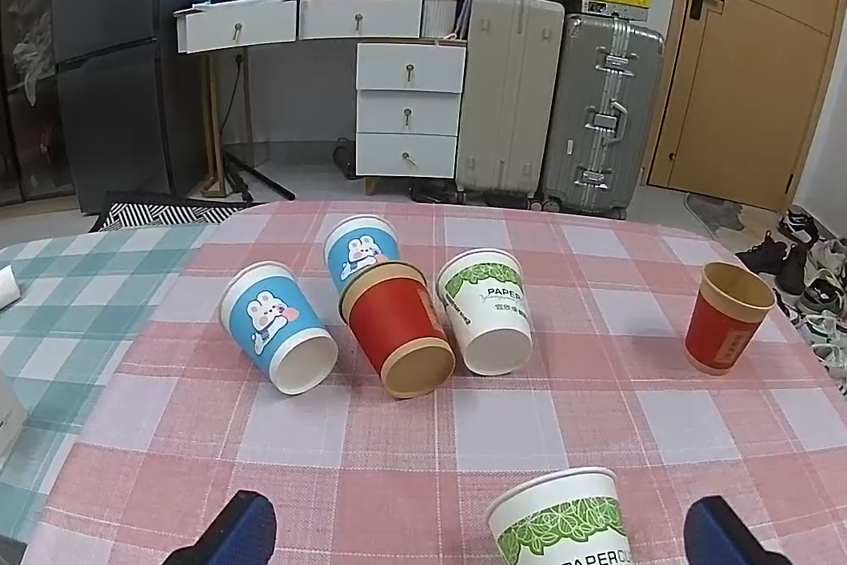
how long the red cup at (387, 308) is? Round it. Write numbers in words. Eleven centimetres
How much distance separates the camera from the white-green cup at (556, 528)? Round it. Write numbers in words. Twenty-two centimetres
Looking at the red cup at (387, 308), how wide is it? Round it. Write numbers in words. Six centimetres
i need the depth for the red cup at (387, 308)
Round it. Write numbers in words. Thirty-five centimetres
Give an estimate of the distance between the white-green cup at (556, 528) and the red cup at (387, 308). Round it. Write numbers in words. Twenty centimetres
